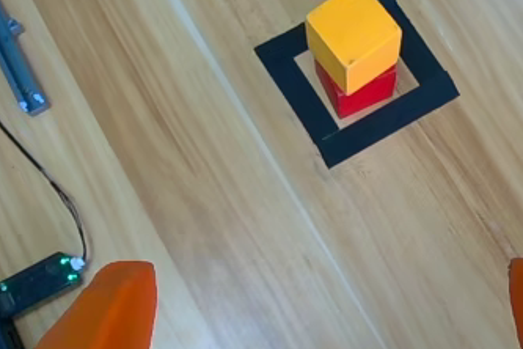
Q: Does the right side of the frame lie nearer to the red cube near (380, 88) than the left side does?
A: yes
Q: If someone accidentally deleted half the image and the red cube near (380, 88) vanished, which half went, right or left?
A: right
